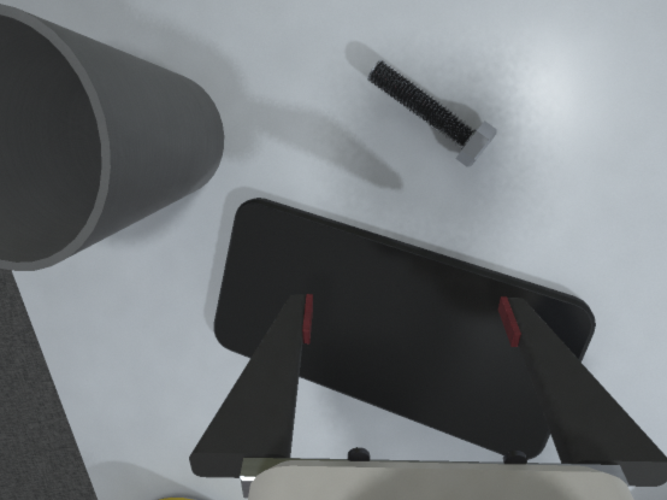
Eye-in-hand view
Of the two, the surface at (313, 395) and the bolt at (432, 112), which is closest to the camera? Tell me briefly. Answer: Going with the bolt at (432, 112).
the depth at the cup at (53, 137)? Tell me briefly. Answer: Roughly 8.9 inches.
Looking at this photo, what's the depth of the surface at (42, 128)? Tell me briefly. Answer: About 8.7 inches from the camera.
what is distance of the phone at (394, 323) to the camera
Tell me briefly. Answer: Roughly 9.3 inches from the viewpoint.
Now determine: the surface at (94, 334) or the surface at (320, 222), which is farther from the camera? Tell me briefly. Answer: The surface at (94, 334) is further.
Camera-to-surface at (25, 203) range? Tell me briefly. Answer: 8.1 inches from the camera.
Is it more than 12 inches from the camera to the surface at (585, 211)? Reply YES or NO. Answer: NO
